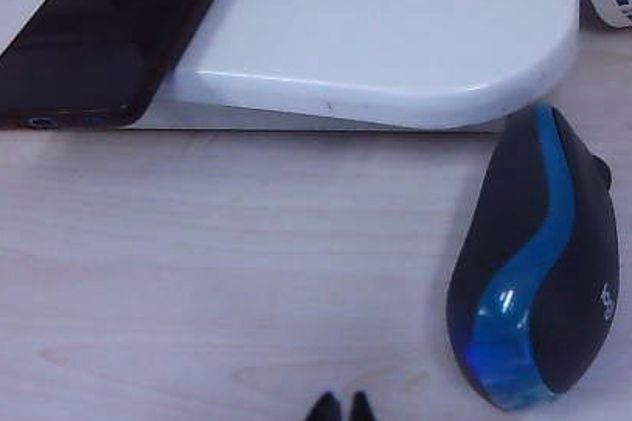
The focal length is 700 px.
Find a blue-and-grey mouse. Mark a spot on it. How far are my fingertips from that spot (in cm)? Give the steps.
Where the fingertips would meet: at (348, 403), depth ≈ 9.6 cm
Blue-and-grey mouse: at (534, 281), depth ≈ 18.9 cm
Forward = object depth − fingertip depth = 18.9 − 9.6 = 9.3 cm
Right of the fingertips ≈ 4.1 cm
Down from the fingertips ≈ 0.4 cm
Distance = √(forward² + right² + down²) = √(9.3² + 4.1² + 0.4²) = 10.2 cm
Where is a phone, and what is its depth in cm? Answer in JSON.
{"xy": [86, 64], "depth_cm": 27.2}
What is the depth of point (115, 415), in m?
0.239
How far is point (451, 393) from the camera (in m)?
0.226
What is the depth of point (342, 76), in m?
0.257
